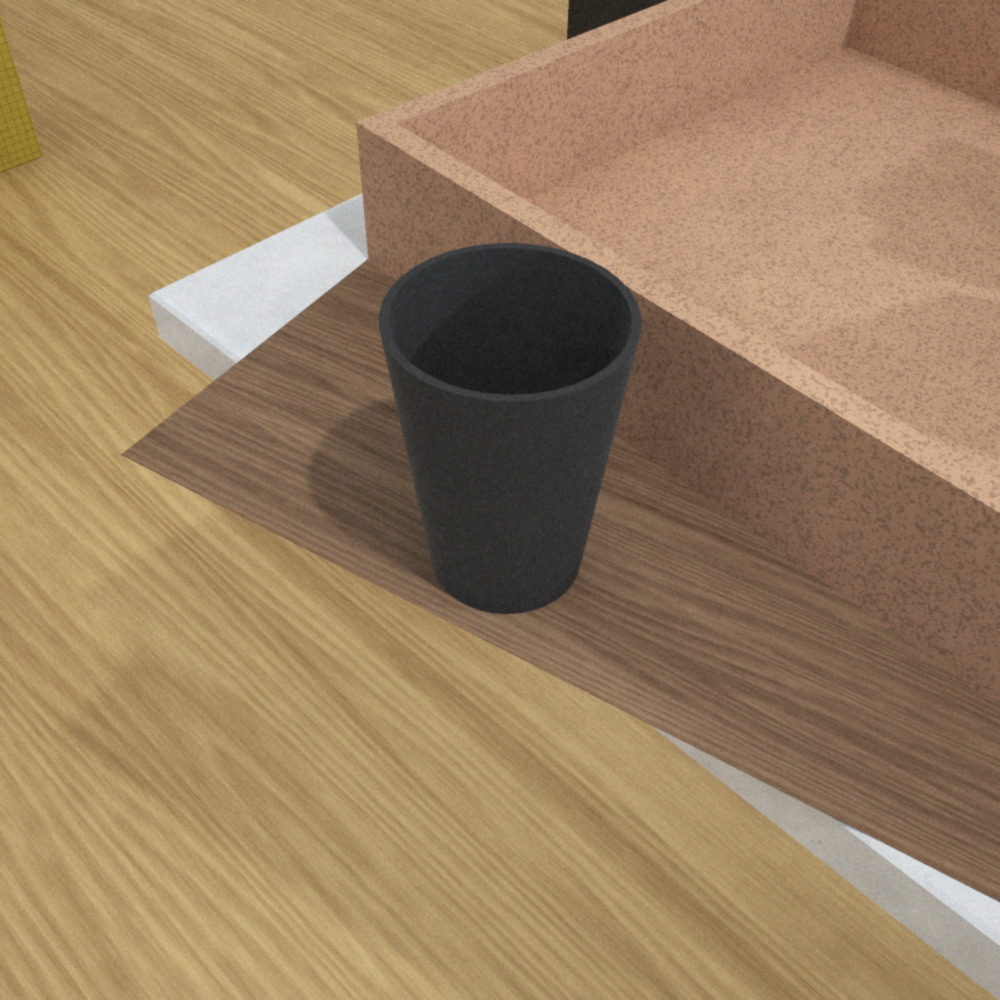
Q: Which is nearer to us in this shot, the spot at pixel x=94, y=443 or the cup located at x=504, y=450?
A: The cup located at x=504, y=450.
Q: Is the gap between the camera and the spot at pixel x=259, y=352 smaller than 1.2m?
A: Yes.
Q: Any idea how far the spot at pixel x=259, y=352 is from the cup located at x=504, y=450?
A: Approximately 0.218m.
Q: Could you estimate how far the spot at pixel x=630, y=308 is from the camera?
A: Approximately 0.360m.
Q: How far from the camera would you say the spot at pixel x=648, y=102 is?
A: Approximately 0.639m.
